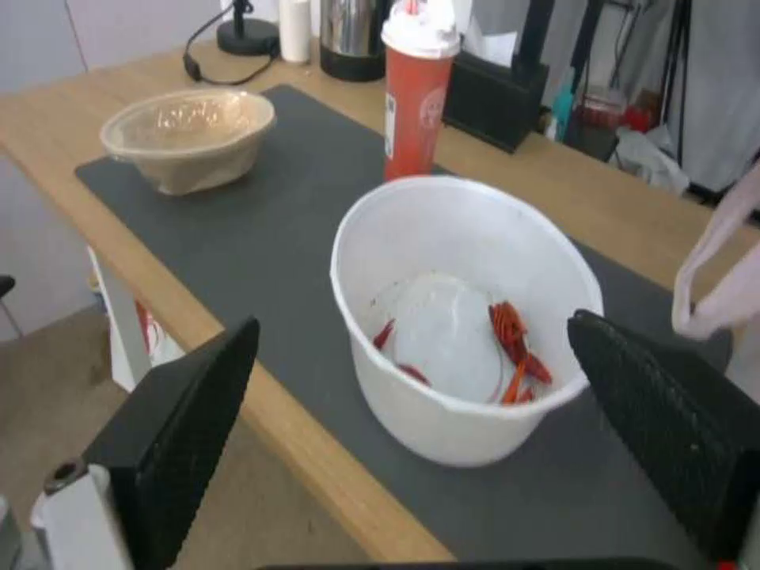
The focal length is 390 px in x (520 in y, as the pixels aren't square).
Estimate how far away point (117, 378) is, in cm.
125.2
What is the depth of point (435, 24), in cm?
40.3
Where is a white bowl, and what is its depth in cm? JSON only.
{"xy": [460, 228], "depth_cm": 44.2}
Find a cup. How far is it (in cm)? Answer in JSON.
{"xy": [420, 36], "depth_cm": 40.5}
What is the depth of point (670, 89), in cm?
253.1
